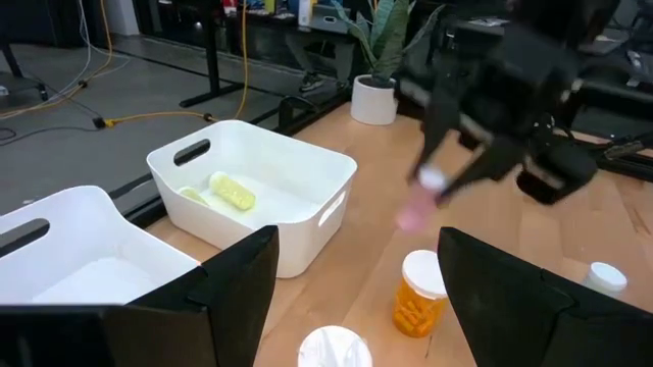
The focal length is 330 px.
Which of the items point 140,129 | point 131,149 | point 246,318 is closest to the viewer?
point 246,318

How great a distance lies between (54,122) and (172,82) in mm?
1133

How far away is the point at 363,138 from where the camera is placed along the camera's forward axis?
23.61 inches

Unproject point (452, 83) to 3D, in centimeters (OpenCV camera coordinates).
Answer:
(10.4, -8.8, 27.7)

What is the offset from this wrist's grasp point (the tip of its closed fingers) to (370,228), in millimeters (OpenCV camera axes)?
(39, 31, 287)

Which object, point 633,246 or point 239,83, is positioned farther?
point 239,83

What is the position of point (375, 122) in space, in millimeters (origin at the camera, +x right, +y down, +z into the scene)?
(92, -127, 653)

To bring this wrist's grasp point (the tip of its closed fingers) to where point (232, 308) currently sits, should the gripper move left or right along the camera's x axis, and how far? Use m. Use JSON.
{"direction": "left", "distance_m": 0.031}

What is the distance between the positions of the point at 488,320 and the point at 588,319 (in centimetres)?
2.7

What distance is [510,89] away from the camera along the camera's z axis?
10.21 inches

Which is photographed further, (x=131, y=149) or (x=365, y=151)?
(x=131, y=149)

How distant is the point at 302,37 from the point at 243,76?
63.24 inches

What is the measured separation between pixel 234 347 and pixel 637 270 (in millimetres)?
492

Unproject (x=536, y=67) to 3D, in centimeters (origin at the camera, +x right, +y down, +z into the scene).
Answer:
(15.1, -8.8, 24.0)

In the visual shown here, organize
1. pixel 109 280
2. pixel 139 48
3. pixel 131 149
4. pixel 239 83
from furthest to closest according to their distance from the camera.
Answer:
pixel 139 48 > pixel 239 83 > pixel 131 149 > pixel 109 280

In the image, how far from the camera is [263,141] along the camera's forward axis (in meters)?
0.417

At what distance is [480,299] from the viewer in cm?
8.1

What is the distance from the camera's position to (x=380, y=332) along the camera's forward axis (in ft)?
0.932

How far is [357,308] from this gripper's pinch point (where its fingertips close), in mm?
214

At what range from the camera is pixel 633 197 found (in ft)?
1.694

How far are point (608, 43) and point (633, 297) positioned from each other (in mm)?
999

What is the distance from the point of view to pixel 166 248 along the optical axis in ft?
0.874

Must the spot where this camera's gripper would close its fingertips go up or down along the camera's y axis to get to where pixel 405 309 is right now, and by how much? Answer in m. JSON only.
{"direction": "down", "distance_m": 0.082}

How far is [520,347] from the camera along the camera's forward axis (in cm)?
6.7

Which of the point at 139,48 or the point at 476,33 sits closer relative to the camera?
the point at 476,33

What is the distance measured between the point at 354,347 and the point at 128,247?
0.232 meters

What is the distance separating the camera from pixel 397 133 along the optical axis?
2.068 feet
